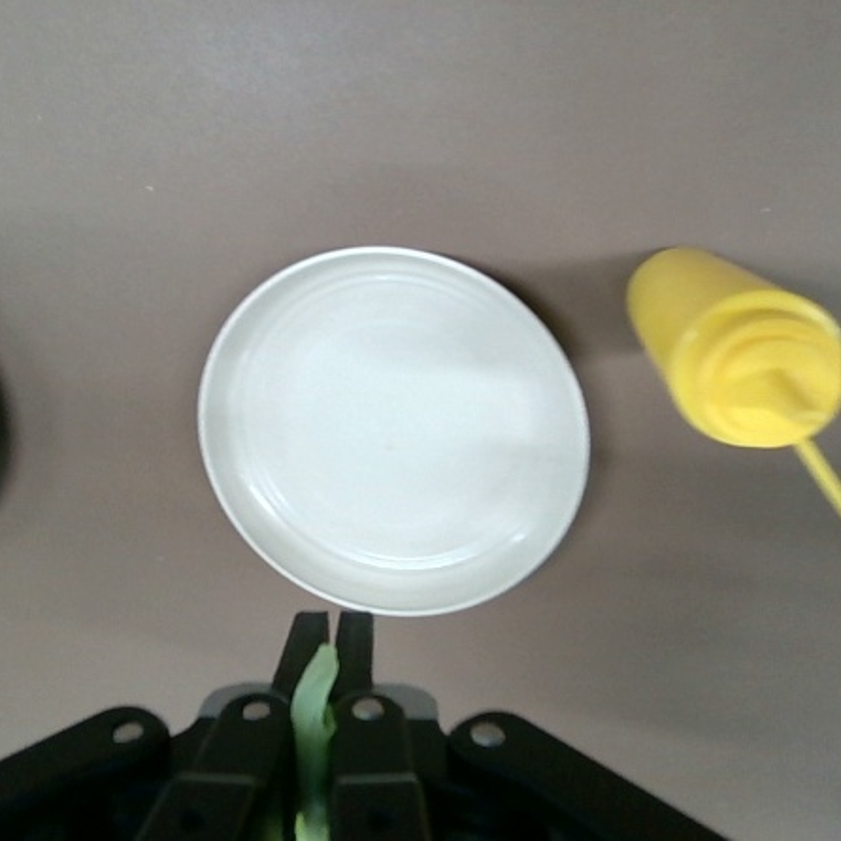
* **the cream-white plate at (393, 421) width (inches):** 8
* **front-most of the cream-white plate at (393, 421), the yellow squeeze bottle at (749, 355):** yellow squeeze bottle
